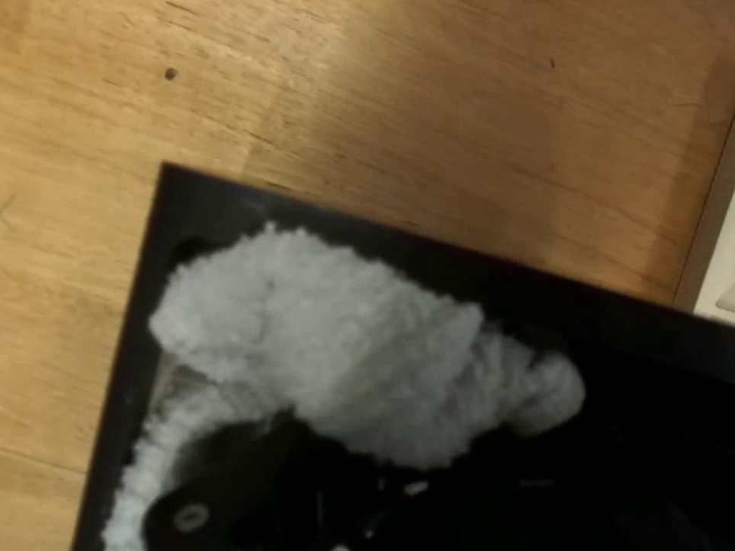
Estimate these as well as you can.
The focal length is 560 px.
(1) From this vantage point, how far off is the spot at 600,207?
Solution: 239 mm.
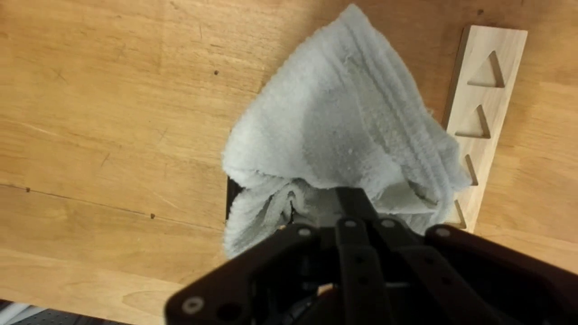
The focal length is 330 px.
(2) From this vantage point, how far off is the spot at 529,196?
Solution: 352 mm.
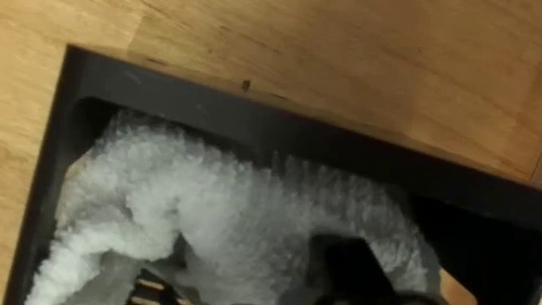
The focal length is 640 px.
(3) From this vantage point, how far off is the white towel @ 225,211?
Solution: 162 mm.
